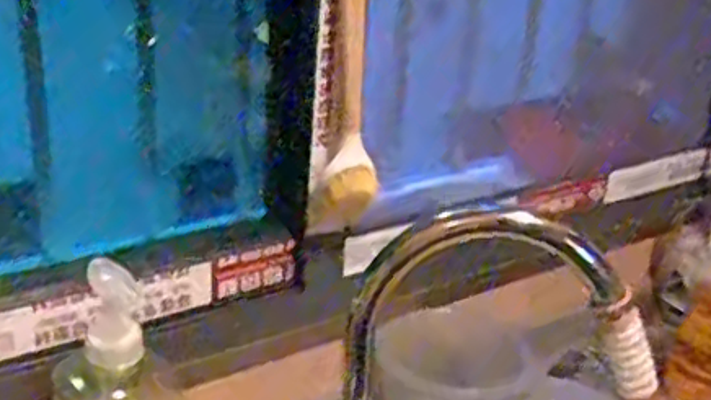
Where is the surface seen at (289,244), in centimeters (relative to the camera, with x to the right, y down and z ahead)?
(-5.6, 3.8, 77.5)

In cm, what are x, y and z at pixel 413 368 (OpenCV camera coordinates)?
(5.5, 15.9, 85.2)

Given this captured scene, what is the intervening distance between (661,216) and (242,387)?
1.610 feet

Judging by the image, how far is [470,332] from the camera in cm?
82.8

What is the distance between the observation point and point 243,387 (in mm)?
824

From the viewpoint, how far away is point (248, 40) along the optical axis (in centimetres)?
72.2

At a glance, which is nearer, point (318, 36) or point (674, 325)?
point (318, 36)

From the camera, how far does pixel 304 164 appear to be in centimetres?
74.6

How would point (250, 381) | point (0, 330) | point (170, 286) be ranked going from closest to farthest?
1. point (0, 330)
2. point (170, 286)
3. point (250, 381)

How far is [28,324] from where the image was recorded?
0.681m

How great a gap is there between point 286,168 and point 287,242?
6.5 cm

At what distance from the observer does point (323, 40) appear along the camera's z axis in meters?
0.702

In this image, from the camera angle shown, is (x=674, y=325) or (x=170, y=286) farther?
(x=674, y=325)

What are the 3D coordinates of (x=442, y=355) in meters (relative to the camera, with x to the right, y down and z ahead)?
(0.082, 0.146, 0.846)

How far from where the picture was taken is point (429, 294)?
0.822 metres

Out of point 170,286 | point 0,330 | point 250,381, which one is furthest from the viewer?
point 250,381

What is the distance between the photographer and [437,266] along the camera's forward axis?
80.5 cm

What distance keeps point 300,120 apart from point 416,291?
7.94 inches

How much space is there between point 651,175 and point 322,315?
0.394 m

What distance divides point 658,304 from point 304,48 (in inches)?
17.99

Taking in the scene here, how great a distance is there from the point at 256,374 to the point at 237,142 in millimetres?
219

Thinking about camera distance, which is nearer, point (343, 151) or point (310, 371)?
point (343, 151)

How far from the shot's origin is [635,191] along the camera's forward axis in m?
0.954
